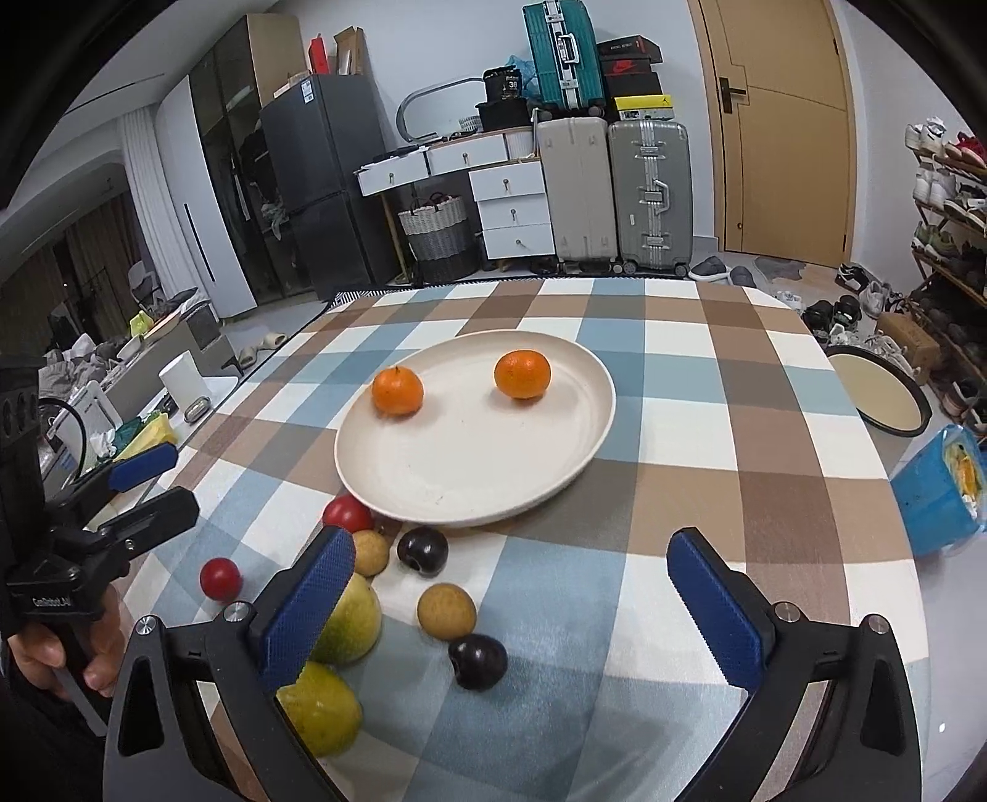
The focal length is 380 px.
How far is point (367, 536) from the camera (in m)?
0.211
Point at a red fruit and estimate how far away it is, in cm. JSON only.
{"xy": [221, 580], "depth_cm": 19.4}
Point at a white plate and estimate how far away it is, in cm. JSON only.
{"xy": [474, 458], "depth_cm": 27.8}
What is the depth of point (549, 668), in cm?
16.1
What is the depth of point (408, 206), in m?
2.052
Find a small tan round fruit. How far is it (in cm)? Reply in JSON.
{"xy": [447, 611], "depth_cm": 16.8}
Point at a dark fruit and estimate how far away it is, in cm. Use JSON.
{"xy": [478, 658], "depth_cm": 15.0}
